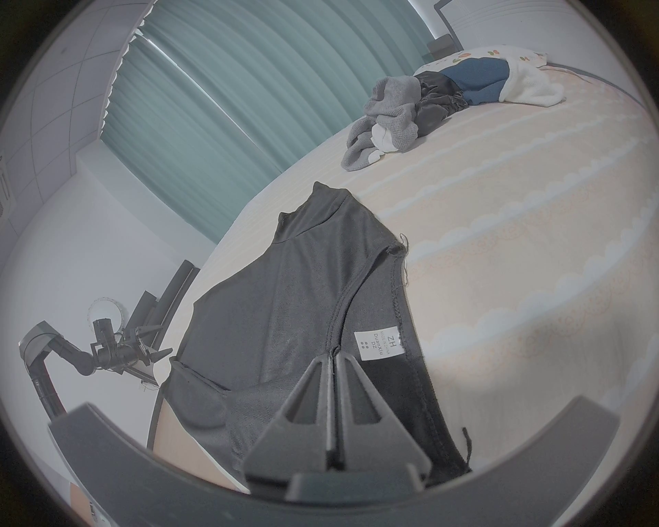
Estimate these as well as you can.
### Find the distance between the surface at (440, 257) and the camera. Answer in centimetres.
12.8 centimetres

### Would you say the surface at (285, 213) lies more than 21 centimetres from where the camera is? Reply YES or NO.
YES

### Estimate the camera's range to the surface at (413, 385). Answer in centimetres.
8.1 centimetres

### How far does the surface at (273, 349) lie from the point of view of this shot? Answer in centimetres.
17.2 centimetres

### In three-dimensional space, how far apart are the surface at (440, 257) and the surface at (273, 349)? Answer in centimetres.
18.1 centimetres

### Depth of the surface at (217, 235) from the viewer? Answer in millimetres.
2255 millimetres

